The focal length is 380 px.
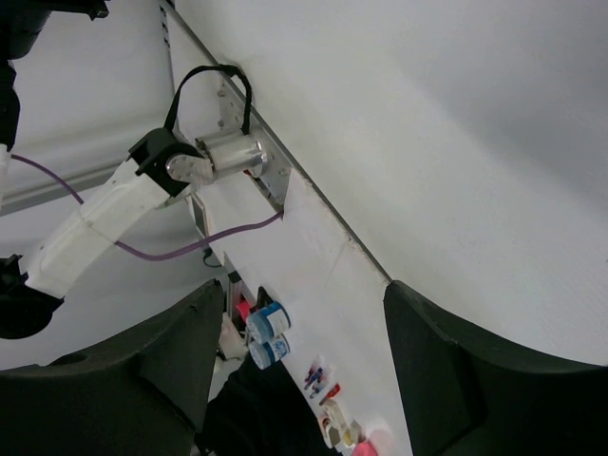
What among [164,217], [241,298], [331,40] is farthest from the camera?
[164,217]

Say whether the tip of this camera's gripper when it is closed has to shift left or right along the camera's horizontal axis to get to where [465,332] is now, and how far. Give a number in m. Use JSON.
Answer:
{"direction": "right", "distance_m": 0.041}

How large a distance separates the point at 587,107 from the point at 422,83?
0.115 metres

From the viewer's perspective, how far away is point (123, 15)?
0.667 m

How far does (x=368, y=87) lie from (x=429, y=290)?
0.667 feet

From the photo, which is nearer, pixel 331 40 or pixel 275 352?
pixel 331 40

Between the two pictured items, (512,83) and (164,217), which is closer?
(512,83)

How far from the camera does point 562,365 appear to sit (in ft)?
0.217

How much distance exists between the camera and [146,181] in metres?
0.470

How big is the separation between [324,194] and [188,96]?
42.0cm

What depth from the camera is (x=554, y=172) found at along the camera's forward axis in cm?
23.1

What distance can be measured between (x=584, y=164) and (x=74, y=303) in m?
1.511

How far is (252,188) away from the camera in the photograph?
65.1cm

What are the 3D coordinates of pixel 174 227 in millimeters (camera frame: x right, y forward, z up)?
(-458, 1252, 18)

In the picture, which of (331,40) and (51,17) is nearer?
(331,40)

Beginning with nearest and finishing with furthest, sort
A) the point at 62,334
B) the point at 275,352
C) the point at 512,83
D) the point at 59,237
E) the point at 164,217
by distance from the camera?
the point at 512,83 < the point at 59,237 < the point at 275,352 < the point at 164,217 < the point at 62,334

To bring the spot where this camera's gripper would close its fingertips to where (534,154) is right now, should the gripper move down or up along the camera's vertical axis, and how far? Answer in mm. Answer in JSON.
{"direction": "up", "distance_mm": 72}

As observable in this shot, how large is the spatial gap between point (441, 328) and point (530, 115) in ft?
0.644

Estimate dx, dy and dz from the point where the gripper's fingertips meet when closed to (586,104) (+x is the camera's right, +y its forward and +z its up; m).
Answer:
(0.154, 0.054, 0.092)

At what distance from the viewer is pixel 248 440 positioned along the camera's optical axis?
0.951 metres

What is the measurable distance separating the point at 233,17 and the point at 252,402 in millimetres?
883

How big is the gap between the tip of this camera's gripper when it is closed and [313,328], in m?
0.557

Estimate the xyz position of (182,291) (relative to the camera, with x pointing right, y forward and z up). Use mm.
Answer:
(-560, 1632, -255)

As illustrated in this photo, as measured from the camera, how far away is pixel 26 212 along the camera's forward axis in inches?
32.06

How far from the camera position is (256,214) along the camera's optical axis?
2.225 ft

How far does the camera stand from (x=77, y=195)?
2.577 ft

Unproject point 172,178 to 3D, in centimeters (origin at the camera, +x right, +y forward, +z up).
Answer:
(-17.9, 48.3, 7.1)
